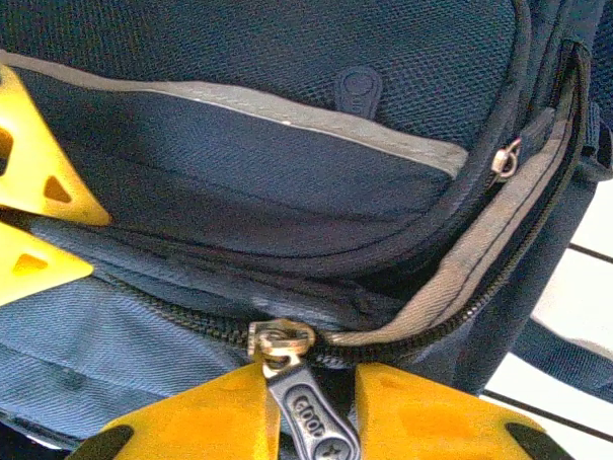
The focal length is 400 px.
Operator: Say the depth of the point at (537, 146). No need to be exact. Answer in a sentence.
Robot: The depth is 12 centimeters.
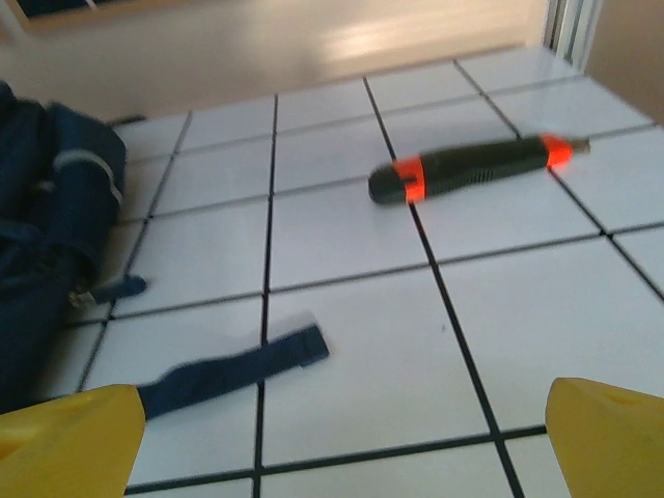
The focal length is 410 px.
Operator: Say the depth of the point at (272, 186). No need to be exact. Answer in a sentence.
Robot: The depth is 33 centimeters.
